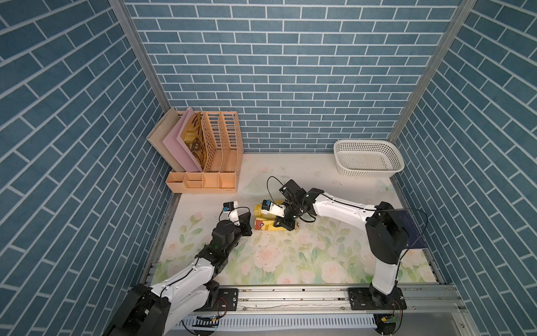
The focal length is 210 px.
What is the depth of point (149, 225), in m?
0.894
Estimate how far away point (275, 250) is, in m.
0.866
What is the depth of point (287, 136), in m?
1.173
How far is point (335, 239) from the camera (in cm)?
90.3
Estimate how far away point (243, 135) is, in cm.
116.8
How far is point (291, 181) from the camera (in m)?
0.728
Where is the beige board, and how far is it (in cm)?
(156, 137), 88.3 cm
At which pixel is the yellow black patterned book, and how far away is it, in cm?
(193, 135), 100.6 cm
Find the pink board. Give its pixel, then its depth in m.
(173, 140), 0.922 m
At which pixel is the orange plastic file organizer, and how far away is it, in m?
(222, 172), 1.083 m
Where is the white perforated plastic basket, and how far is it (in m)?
(354, 159), 1.200 m
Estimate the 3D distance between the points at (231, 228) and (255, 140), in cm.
64.9
